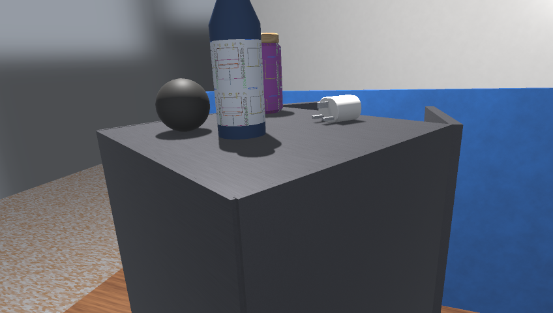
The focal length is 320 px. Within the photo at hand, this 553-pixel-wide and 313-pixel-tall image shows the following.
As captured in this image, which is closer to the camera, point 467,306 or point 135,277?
point 135,277

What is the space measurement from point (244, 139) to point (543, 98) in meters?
0.959

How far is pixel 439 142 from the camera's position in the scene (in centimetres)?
37.7

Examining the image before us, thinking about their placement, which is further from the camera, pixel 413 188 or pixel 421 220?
pixel 421 220

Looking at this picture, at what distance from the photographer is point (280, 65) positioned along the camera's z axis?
1.743 ft

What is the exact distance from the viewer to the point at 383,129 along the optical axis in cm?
38.2

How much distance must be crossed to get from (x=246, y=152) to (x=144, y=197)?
12.3cm

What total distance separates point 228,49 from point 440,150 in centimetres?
27.0

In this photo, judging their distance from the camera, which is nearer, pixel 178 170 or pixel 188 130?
pixel 178 170

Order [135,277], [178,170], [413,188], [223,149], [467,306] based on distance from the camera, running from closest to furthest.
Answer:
1. [178,170]
2. [223,149]
3. [413,188]
4. [135,277]
5. [467,306]

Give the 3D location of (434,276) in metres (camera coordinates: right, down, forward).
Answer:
(0.219, 0.166, 0.448)

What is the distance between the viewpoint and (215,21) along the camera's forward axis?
33.3cm

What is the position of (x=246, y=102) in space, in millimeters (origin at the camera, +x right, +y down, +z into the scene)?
(-32, -59, 351)

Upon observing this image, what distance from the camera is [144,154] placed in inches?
12.37

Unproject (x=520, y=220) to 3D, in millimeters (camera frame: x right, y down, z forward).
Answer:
(756, 199, 1002)

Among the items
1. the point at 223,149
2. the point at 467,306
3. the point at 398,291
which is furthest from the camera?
the point at 467,306

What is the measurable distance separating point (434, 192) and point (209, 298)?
0.290m

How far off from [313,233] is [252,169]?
6.9cm

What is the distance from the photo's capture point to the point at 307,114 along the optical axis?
0.517 metres

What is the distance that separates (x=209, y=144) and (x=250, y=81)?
0.080m

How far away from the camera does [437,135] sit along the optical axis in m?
0.369

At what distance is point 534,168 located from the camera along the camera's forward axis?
0.951 metres

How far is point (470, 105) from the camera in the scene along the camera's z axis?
3.160 ft
